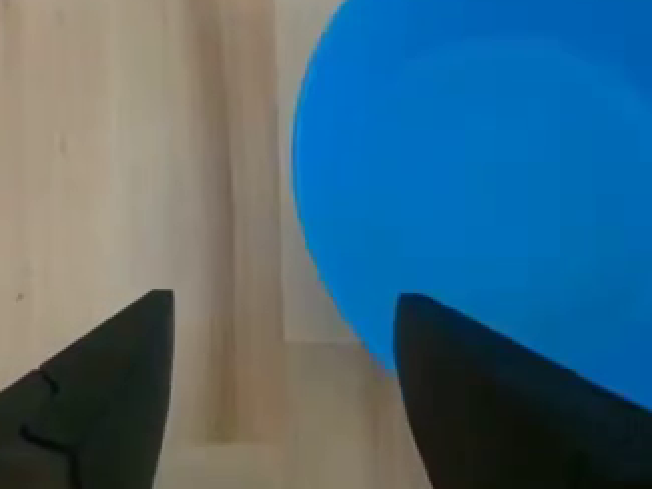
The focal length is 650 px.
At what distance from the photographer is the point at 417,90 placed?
0.621ft

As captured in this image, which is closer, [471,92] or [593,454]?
[593,454]

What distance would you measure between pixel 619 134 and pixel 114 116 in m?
0.14

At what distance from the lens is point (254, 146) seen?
18.6cm

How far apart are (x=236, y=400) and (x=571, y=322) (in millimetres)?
93

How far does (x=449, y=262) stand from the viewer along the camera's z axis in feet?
0.61

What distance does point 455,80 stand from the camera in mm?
190

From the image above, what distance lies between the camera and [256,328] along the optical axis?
0.18 m

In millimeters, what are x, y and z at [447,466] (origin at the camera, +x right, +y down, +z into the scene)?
(16, 29, 91)

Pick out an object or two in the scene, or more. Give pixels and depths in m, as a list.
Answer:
- light blue bowl (583, 142): 0.191 m

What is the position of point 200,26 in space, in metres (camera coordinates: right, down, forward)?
(-0.038, -0.066, 0.189)

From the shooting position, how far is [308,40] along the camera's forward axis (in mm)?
191

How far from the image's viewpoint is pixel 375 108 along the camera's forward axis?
0.18m

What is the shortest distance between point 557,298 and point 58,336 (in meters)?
0.14

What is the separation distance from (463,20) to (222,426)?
130 mm

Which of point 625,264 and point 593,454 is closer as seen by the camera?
point 593,454

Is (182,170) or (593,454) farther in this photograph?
(182,170)

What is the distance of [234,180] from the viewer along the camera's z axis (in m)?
0.18
